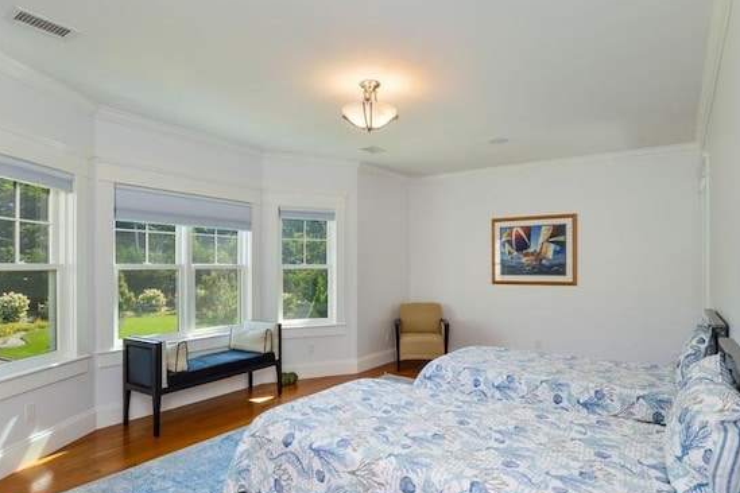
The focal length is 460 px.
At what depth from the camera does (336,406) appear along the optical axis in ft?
7.69

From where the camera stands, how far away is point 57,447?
3.38 metres

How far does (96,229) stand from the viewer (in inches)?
152

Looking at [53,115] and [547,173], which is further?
[547,173]

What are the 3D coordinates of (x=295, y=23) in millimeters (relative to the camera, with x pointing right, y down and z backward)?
(-395, -1195, -2537)

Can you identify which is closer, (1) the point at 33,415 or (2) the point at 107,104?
(1) the point at 33,415

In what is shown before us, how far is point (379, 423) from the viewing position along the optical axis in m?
2.11

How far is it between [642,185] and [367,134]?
310 cm

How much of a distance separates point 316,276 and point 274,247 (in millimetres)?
664

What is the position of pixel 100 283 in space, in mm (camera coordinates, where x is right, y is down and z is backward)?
(-2229, 309, -3882)

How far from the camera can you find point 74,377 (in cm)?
362

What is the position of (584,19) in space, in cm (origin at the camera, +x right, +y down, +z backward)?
(114, -121, -249)

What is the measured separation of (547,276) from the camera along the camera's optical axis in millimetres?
5641

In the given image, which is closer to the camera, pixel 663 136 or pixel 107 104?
pixel 107 104

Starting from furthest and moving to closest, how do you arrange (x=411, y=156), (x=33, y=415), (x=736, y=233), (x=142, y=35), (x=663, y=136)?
1. (x=411, y=156)
2. (x=663, y=136)
3. (x=33, y=415)
4. (x=142, y=35)
5. (x=736, y=233)

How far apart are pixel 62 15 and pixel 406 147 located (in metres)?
3.27

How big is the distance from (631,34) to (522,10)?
732 millimetres

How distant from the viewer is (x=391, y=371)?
5778 mm

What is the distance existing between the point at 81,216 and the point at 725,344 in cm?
426

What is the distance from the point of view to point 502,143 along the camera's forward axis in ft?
15.9

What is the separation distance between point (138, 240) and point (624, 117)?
4.48m

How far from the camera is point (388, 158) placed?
557 centimetres

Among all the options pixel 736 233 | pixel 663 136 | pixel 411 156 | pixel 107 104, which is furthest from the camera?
pixel 411 156
